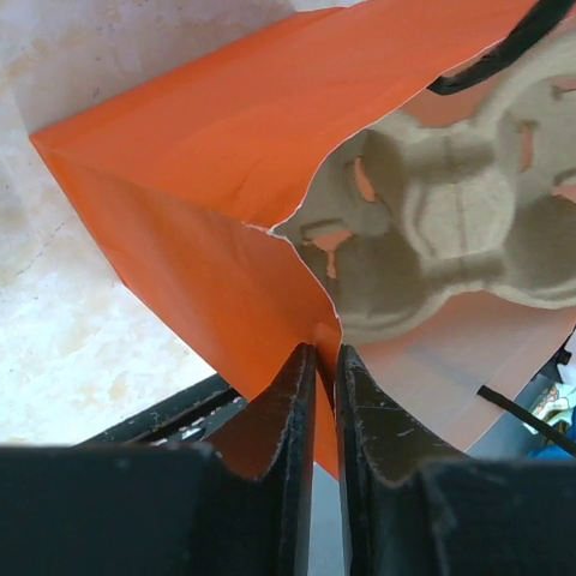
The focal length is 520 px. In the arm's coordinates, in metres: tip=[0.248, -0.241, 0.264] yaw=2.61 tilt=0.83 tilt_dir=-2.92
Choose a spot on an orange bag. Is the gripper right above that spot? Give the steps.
Orange bag: pixel (184, 162)
Going straight down, the gripper lands at: (94, 221)
Gap right in the picture ≈ -0.012 m (as if seen from straight overhead; perspective puts the point's pixel right of the landing spot)
Gap up in the picture ≈ 0.051 m
Picture right, in the arm's axes = (cos(yaw), sin(yaw)) = (cos(2.61), sin(2.61)) = (-0.862, 0.507)
Picture up, in the arm's axes = (-sin(yaw), cos(yaw)) = (-0.507, -0.862)
Move = gap right × picture right + gap up × picture up = -0.012 × (-0.862, 0.507) + 0.051 × (-0.507, -0.862) = (-0.016, -0.050) m
Target = tip + move = (0.248, -0.241) + (-0.016, -0.050) = (0.232, -0.291) m
Length of the move = √((-0.016)² + (-0.050)²) = 0.052 m
Lined up (within 0.02 m)? 0.052 ≥ 0.02, so no
